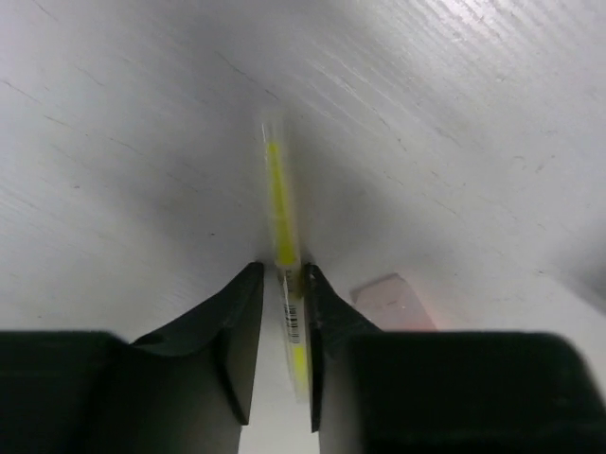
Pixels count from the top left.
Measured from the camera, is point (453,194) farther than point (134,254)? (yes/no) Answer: No.
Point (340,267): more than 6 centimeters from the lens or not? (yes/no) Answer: Yes.
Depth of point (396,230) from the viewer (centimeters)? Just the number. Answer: 13.6
